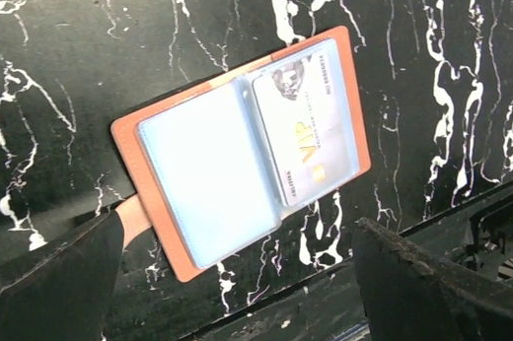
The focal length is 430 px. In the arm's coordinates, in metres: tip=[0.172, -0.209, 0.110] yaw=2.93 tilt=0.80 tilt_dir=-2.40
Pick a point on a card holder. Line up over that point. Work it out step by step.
Card holder: pixel (247, 145)
Spot straight below the gripper: (149, 171)
Error right in the picture ≈ 0.057 m
Error up in the picture ≈ 0.009 m
Picture right, in the arm's axes = (cos(yaw), sin(yaw)) = (cos(2.93), sin(2.93)) = (-0.978, 0.210)
Picture up, in the arm's axes = (-sin(yaw), cos(yaw)) = (-0.210, -0.978)
Move = error right × picture right + error up × picture up = 0.057 × (-0.978, 0.210) + 0.009 × (-0.210, -0.978) = (-0.058, 0.003) m
Goal = tip + move = (0.172, -0.209) + (-0.058, 0.003) = (0.114, -0.206) m
Length of the move = √((-0.058)² + 0.003²) = 0.058 m
Lined up to begin with (within 0.02 m)? 0.058 ≥ 0.02, so no
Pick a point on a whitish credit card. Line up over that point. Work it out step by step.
Whitish credit card: pixel (308, 132)
Spot straight below the gripper: (149, 171)
Error right in the picture ≈ 0.102 m
Error up in the picture ≈ 0.013 m
Picture right, in the arm's axes = (cos(yaw), sin(yaw)) = (cos(2.93), sin(2.93)) = (-0.978, 0.210)
Picture up, in the arm's axes = (-sin(yaw), cos(yaw)) = (-0.210, -0.978)
Move = error right × picture right + error up × picture up = 0.102 × (-0.978, 0.210) + 0.013 × (-0.210, -0.978) = (-0.102, 0.009) m
Goal = tip + move = (0.172, -0.209) + (-0.102, 0.009) = (0.070, -0.200) m
Length of the move = √((-0.102)² + 0.009²) = 0.102 m
Lined up to begin with (within 0.02 m)? 0.102 ≥ 0.02, so no
